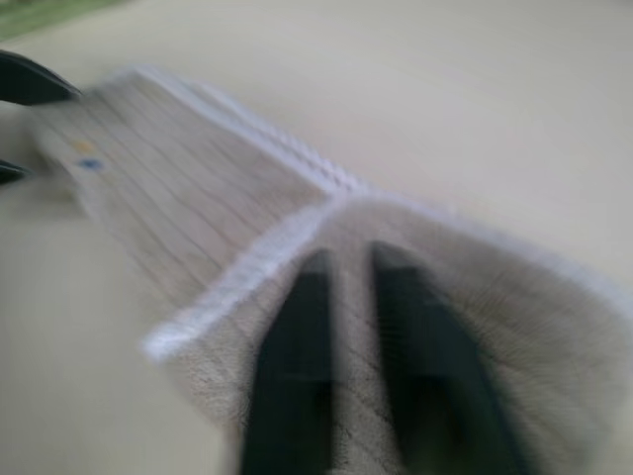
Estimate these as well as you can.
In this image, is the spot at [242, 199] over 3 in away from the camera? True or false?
True
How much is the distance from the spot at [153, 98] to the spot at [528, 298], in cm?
23.6 cm
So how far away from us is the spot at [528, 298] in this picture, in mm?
118 mm
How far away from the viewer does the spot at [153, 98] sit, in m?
0.247 m
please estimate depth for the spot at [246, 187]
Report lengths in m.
0.188 m
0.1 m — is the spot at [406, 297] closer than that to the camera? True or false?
True
